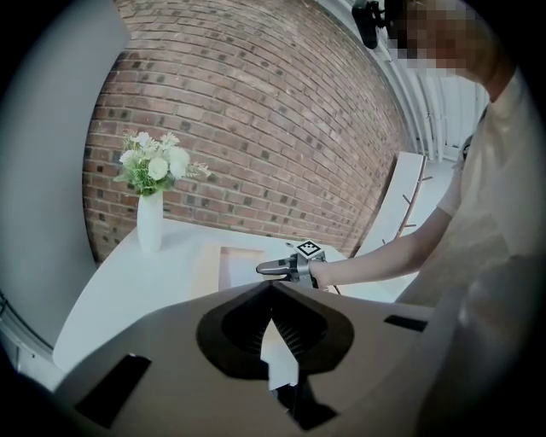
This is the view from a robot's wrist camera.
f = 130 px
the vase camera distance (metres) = 0.268
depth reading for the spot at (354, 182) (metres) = 0.896
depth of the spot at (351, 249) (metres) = 1.315
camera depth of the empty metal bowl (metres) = empty metal bowl not visible
